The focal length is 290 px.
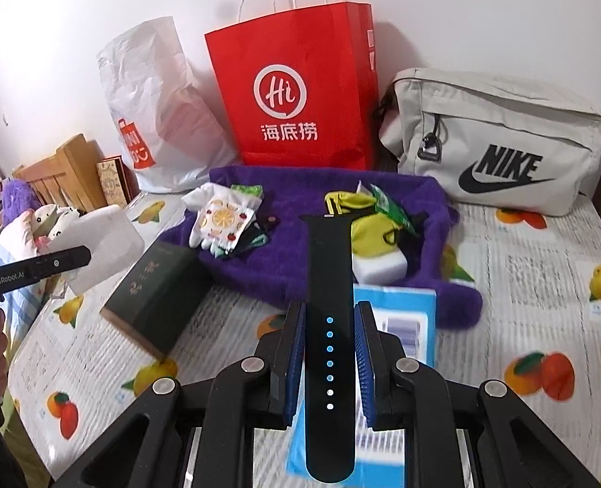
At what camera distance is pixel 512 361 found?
0.20m

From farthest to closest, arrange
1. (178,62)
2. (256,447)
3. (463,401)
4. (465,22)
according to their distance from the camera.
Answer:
(178,62)
(465,22)
(256,447)
(463,401)

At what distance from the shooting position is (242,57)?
355 mm

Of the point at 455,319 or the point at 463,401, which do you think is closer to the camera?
the point at 463,401

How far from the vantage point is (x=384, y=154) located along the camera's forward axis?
1.573 feet

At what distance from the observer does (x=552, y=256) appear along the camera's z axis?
26.5 centimetres

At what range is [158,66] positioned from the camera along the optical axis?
35.1cm

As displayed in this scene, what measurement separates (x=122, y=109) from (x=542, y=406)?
681mm

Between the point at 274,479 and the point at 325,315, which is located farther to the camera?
the point at 274,479

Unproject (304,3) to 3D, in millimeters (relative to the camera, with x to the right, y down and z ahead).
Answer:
(-6, -399, 363)

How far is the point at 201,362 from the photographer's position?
0.901 feet

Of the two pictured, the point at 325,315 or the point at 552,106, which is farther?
the point at 552,106

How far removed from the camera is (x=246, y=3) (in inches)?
15.19

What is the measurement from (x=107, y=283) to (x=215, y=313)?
0.750ft

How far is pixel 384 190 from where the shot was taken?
1.277 feet

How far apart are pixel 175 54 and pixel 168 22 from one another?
0.06 metres

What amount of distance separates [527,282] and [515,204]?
12.6cm

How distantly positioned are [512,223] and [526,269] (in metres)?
0.08

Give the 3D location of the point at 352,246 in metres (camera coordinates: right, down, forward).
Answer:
(0.051, 0.002, 0.283)

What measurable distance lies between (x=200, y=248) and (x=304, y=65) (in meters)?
0.28

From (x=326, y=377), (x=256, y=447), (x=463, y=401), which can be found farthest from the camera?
(x=256, y=447)

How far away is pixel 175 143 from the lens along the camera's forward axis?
432 millimetres

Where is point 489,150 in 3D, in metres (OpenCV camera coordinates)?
(0.235, -0.118, 0.296)
